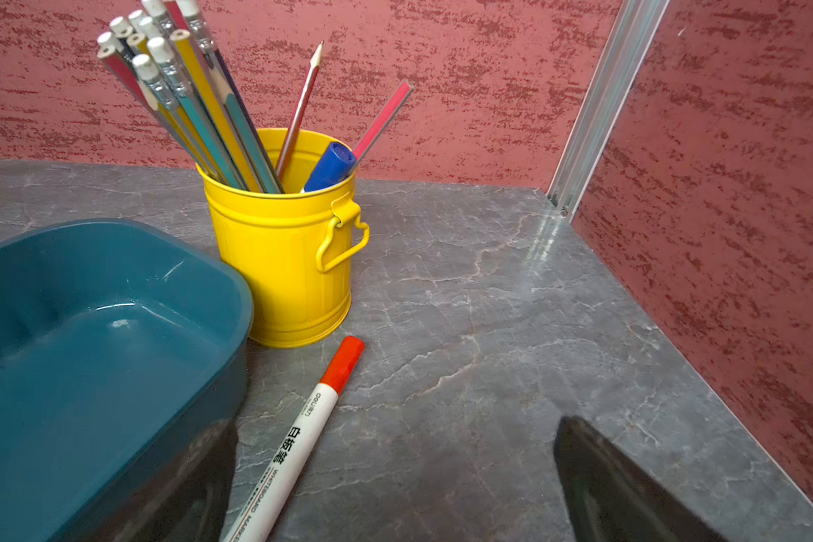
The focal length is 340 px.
TCP approach offset of the marker near column 247, row 536 = 1.7 cm
the marker near column 247, row 536 side-to-side offset from the jaws = 6.4 cm left
